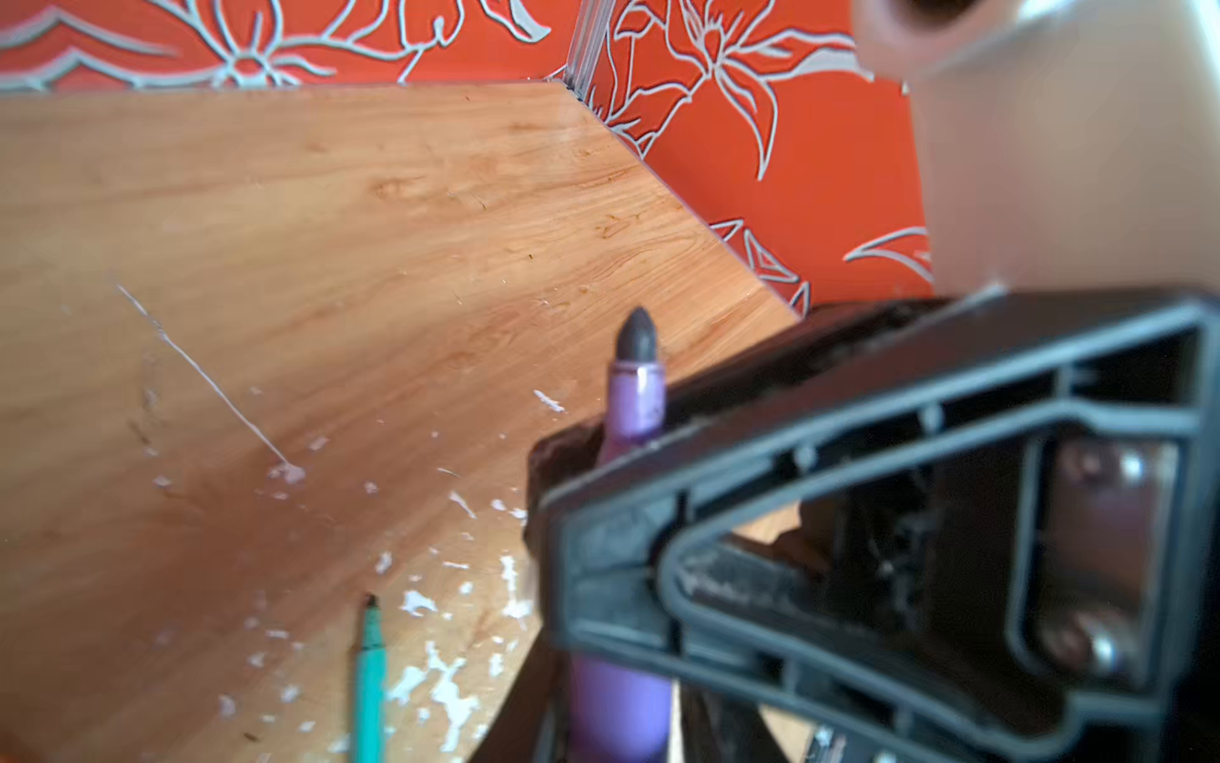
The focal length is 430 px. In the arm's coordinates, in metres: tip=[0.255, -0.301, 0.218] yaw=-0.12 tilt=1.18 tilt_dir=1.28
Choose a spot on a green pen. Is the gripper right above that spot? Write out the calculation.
Green pen: at (370, 663)
Where the gripper would land: (481, 693)
Offset right in the image ~ -0.060 m
Offset up in the image ~ 0.010 m
Image right, in the arm's axes = (cos(yaw), sin(yaw)) = (cos(-0.12), sin(-0.12)) = (0.993, -0.120)
Image up, in the arm's axes = (-sin(yaw), cos(yaw)) = (0.120, 0.993)
Move = offset right * image right + offset up * image up = -0.060 * (0.993, -0.120) + 0.010 * (0.120, 0.993) = (-0.058, 0.017) m
Goal = tip + move = (0.255, -0.301) + (-0.058, 0.017) = (0.197, -0.284) m
Distance to move = sqrt((-0.058)**2 + 0.017**2) = 0.060 m
Lined up (within 0.02 m)? 0.060 >= 0.02, so no
